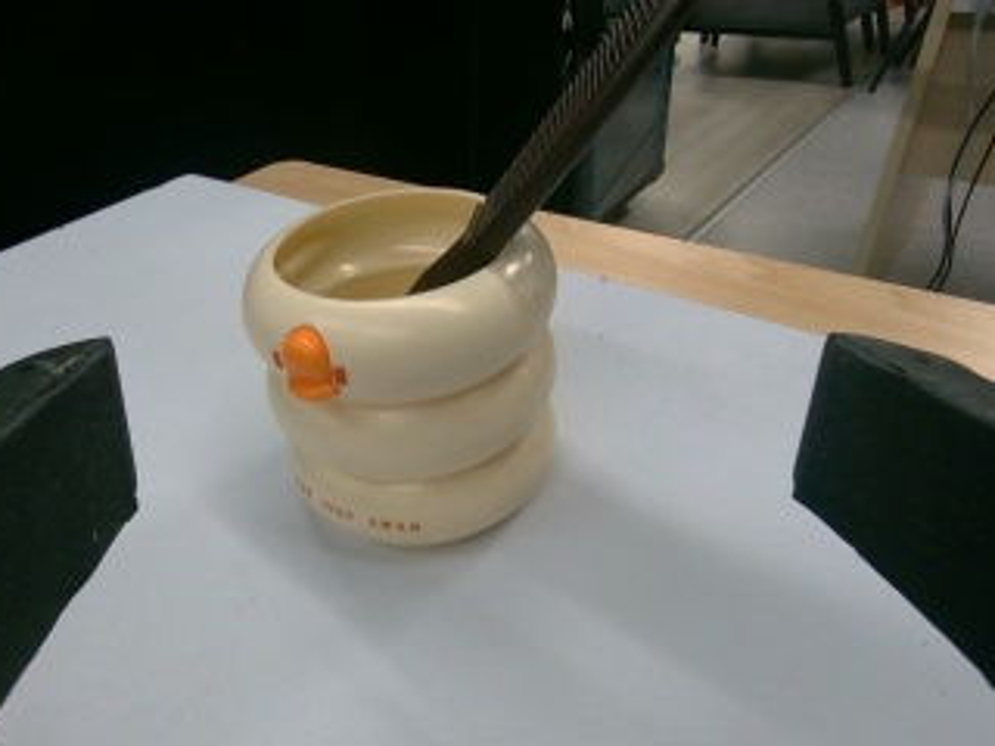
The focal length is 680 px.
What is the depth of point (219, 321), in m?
0.384
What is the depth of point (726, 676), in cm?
19.3
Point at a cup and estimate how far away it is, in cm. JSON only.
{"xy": [405, 374], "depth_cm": 19.1}
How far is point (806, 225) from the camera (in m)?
1.830
